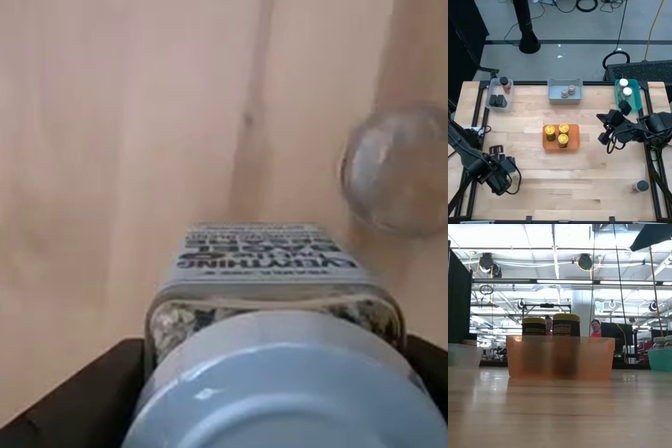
Q: Need the farther of the surface at 139,437 and the surface at 215,65 from the camera. Answer in a sentence.
A: The surface at 215,65 lies farther out.
Q: Quick one: depth of the surface at 88,230? Tell me briefly.
A: Approximately 24.4 cm.
Q: The surface at 280,121 is it farther from camera than the surface at 280,274?
A: yep
Q: How far is the surface at 46,352 away from the surface at 88,230? Tell me briefly.
A: 5.8 cm or so.
Q: Let me check the distance from the surface at 215,65 to the surface at 280,121. Answer in a sentence.
A: I get 3.2 cm.
Q: What depth would a depth sensor at the camera report for the surface at 46,352? Tell me briefly.
A: 25.4 cm or so.
Q: I want to know how far the surface at 208,149 is from the camera. Tell me briefly.
A: Roughly 23.3 cm.
